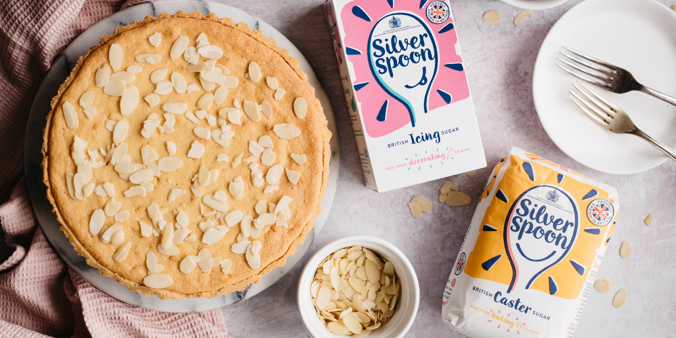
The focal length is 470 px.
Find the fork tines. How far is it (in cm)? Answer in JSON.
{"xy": [588, 68], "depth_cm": 42.8}
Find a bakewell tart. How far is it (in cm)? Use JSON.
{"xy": [186, 155], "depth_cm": 35.3}
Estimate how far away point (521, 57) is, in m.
0.444
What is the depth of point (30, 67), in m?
0.390
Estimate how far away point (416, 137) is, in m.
0.382
